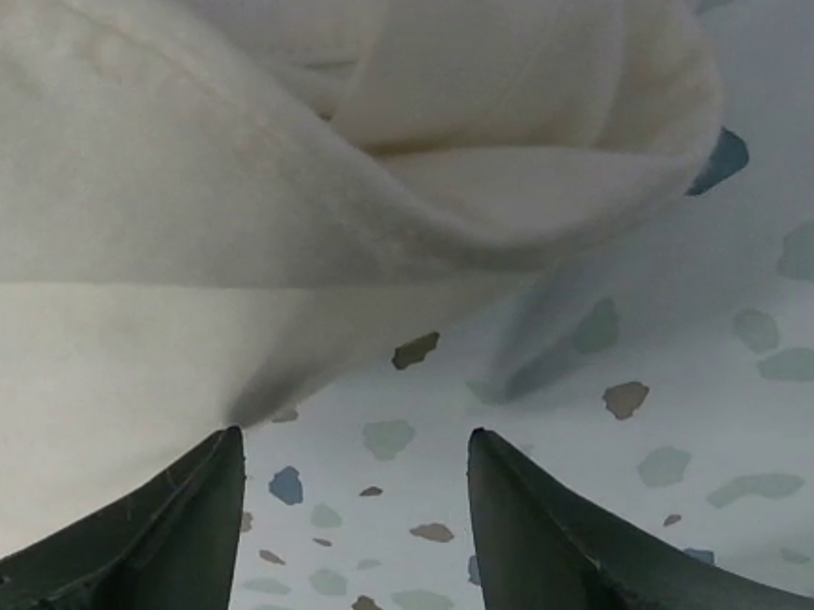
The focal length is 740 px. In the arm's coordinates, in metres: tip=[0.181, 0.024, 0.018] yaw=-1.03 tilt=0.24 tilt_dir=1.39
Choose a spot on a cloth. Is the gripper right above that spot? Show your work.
Cloth: pixel (410, 77)
Spot straight below the gripper: (367, 396)
Error right in the picture: about 0.009 m
Error up in the picture: about 0.077 m
Picture right, in the arm's axes = (cos(yaw), sin(yaw)) = (cos(-1.03), sin(-1.03)) = (0.515, -0.857)
Picture up, in the arm's axes = (-sin(yaw), cos(yaw)) = (0.857, 0.515)
Move = error right * picture right + error up * picture up = 0.009 * (0.515, -0.857) + 0.077 * (0.857, 0.515) = (0.071, 0.032) m
Goal = tip + move = (0.181, 0.024) + (0.071, 0.032) = (0.252, 0.056) m
Length of the move = sqrt(0.071^2 + 0.032^2) = 0.078 m
Lined up (within 0.02 m)? 0.078 >= 0.02, so no
